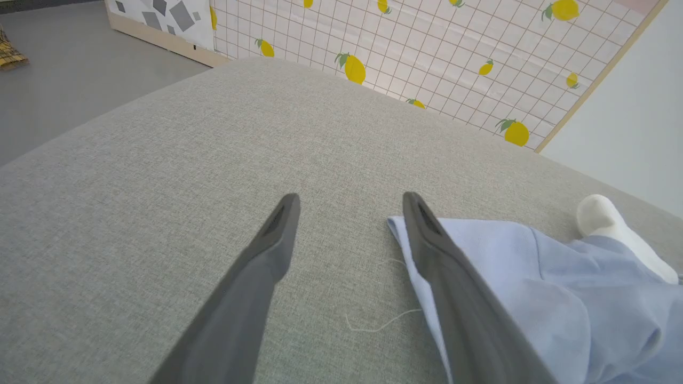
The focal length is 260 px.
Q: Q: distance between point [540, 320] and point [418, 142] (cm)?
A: That's roughly 21.7 cm.
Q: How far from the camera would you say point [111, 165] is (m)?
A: The depth is 0.207 m.
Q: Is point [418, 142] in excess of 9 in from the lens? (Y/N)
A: Y
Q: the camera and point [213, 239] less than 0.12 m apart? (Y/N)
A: N
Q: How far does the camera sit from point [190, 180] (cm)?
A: Roughly 21.0 cm from the viewpoint.
